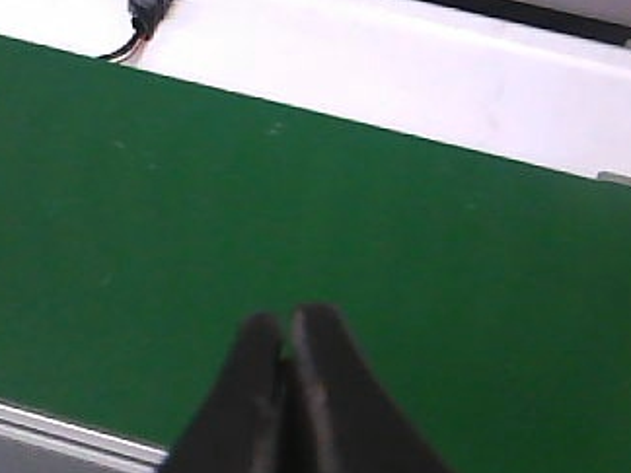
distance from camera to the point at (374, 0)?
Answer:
About 52.6 centimeters.
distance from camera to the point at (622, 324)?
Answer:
About 33.0 centimeters.
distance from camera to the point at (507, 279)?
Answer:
About 33.5 centimeters.
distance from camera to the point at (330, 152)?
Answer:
About 36.2 centimeters.
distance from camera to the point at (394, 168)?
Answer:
About 36.0 centimeters.
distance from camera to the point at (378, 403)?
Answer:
About 9.1 centimeters.
